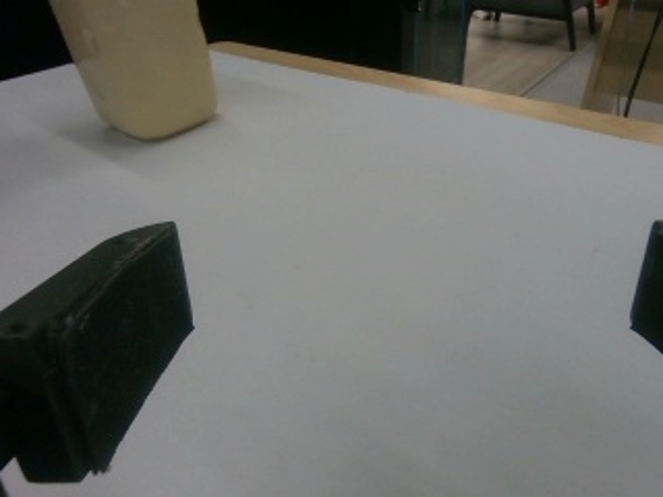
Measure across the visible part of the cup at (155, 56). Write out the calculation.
Real size ≈ 9.9 cm
Edge pixels: (82, 76), (206, 43)
Size in pixels = √((206 - 82)² + (76 - 43)²) = 128 px
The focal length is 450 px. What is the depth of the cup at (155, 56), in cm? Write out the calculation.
Distance from the camera = focal length × real size / size in pixels = 450 × 9.9 / 128 = 34.8 cm
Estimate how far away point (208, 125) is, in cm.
39.6
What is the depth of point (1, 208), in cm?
29.5
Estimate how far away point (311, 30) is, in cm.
138.8
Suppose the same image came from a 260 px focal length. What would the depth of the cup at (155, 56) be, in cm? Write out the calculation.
Distance from the camera = focal length × real size / size in pixels = 260 × 9.9 / 128 = 20.1 cm
